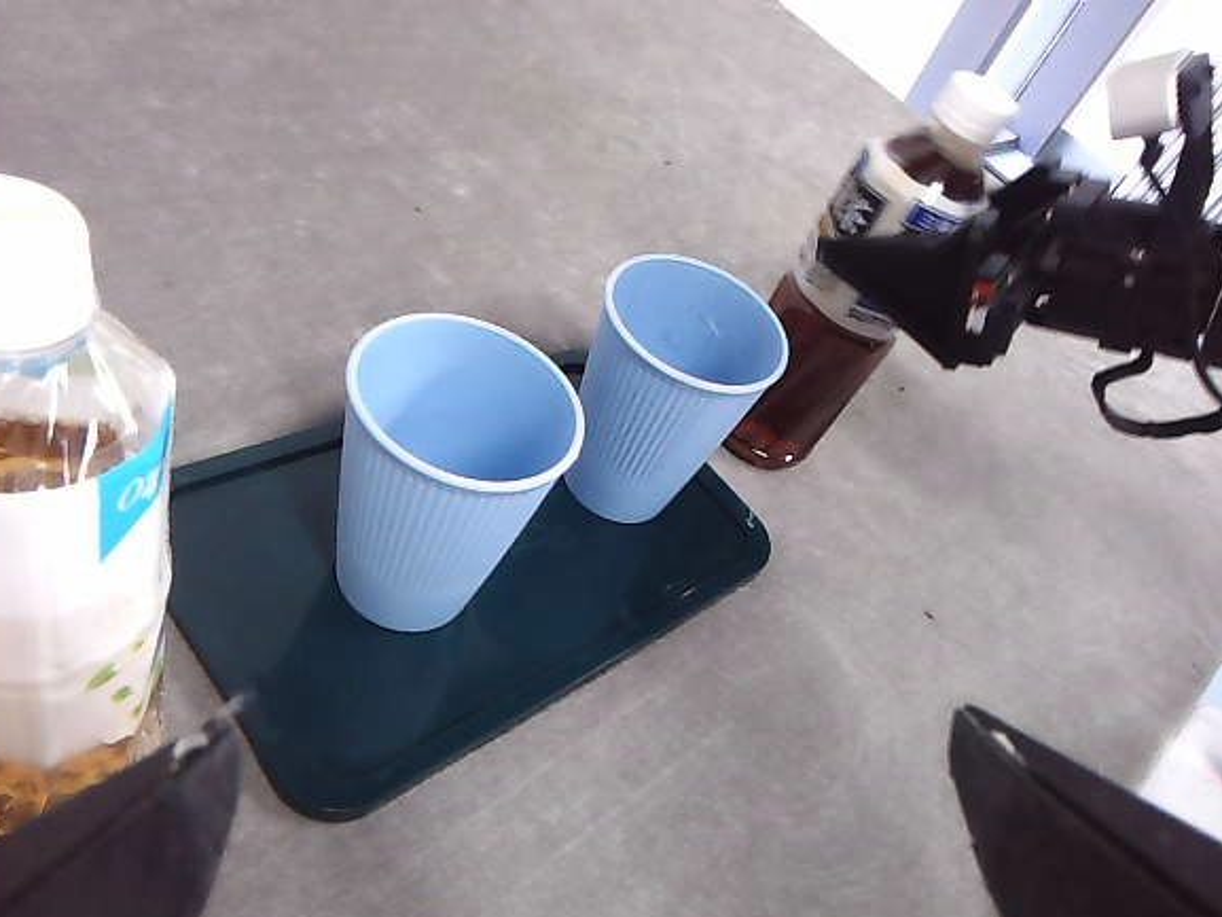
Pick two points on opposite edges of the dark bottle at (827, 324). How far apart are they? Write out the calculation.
Real span ≈ 21.4 cm
Opposite edges: (742, 458), (984, 80)
Span in pixels = √((984 − 742)² + (458 − 80)²) = 449 px
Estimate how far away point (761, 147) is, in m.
0.79
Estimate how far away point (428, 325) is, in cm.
35.0
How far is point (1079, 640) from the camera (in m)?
0.54
